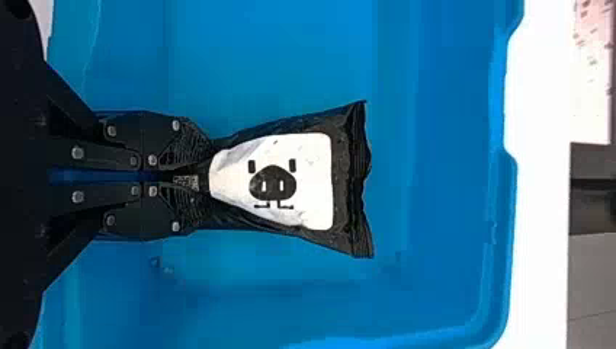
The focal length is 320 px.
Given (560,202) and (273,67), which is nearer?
(273,67)

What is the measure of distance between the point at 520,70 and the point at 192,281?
29.9 cm

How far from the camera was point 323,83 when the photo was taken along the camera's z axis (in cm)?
21.2

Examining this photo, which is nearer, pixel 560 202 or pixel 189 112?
pixel 189 112

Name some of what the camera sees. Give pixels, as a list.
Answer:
- black package (320,182)

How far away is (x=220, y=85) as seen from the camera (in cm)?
19.5

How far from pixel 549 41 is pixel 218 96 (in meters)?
0.286

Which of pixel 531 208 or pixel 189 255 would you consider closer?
pixel 189 255

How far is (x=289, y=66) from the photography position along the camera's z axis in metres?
0.206

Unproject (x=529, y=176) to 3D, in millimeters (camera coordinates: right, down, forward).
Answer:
(184, 3, 265)

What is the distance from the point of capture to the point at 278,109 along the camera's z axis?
204 mm

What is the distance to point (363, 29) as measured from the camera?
221 mm

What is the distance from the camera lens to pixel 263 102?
0.202 meters

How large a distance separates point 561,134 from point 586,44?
90mm

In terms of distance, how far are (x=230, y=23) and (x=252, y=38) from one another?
15 mm

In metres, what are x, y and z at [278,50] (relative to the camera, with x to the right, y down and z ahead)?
(-0.022, -0.080, 0.204)

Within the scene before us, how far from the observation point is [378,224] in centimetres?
22.7

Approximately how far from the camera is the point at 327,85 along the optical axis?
0.213m
